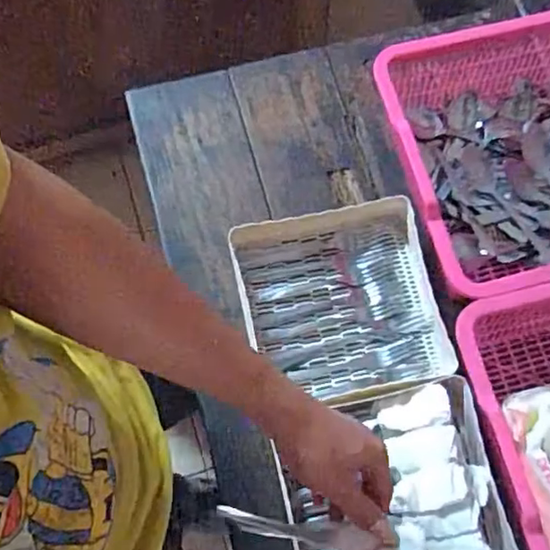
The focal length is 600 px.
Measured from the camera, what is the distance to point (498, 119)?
29.62 inches

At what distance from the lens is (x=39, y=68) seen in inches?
44.13

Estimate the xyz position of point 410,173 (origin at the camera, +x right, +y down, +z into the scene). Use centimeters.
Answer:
(14.6, -10.6, 64.0)

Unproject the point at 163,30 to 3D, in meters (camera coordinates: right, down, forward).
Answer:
(-0.197, -0.434, 1.116)

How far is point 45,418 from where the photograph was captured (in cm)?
33.0

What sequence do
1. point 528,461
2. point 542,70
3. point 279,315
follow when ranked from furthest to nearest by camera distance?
point 542,70 → point 279,315 → point 528,461

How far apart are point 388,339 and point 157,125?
1.313 ft

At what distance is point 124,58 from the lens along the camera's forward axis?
1.141 metres

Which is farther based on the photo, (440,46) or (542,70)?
(542,70)

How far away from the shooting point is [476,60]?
75.0 cm

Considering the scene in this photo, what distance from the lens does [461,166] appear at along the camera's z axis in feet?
2.405

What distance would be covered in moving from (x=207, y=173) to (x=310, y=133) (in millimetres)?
143

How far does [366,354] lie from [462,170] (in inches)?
10.16

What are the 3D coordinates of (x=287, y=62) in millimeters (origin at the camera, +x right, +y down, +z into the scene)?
(19, -280, 816)

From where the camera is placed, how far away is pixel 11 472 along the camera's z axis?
279 millimetres

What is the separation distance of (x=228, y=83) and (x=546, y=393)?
1.766 feet

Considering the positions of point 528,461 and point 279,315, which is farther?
point 279,315

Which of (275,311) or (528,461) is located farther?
(275,311)

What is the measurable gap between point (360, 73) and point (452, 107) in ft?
0.441

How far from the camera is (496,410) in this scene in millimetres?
551

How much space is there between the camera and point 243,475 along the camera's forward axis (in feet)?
2.324

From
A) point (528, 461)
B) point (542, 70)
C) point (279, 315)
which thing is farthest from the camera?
point (542, 70)

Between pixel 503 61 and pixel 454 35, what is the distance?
0.106 meters
